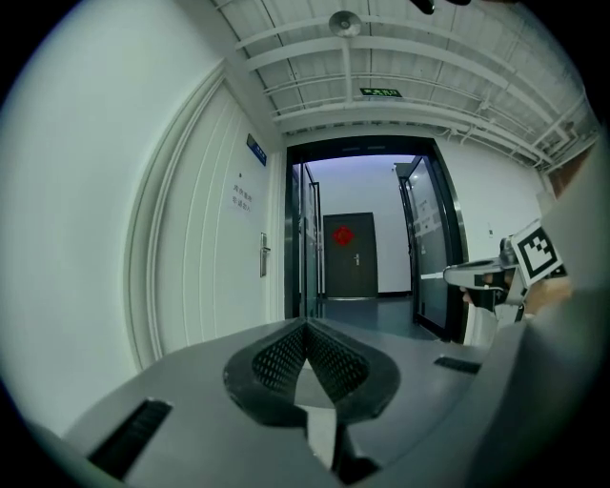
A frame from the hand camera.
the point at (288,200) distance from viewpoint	133.7 cm
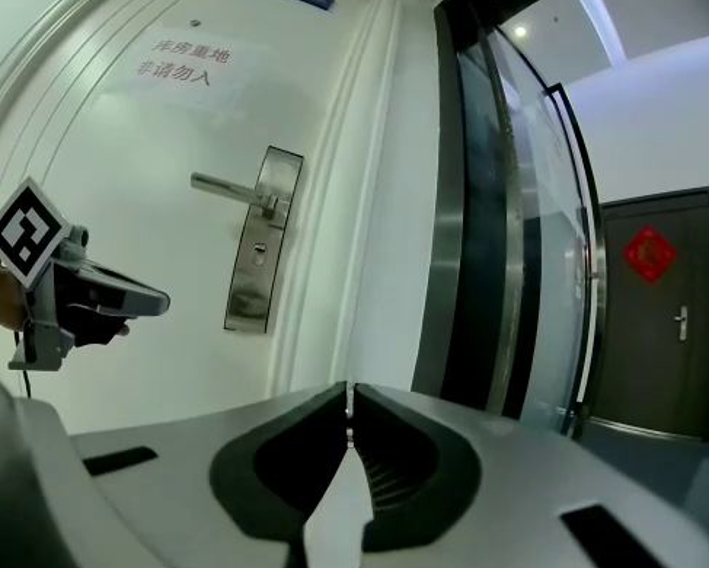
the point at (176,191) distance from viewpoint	28.2 cm
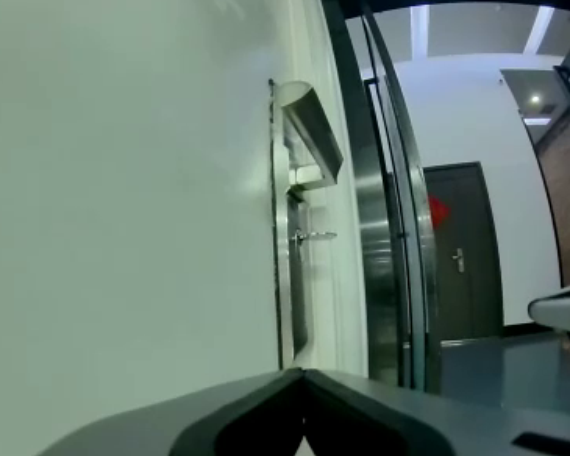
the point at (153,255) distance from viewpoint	10.9 cm
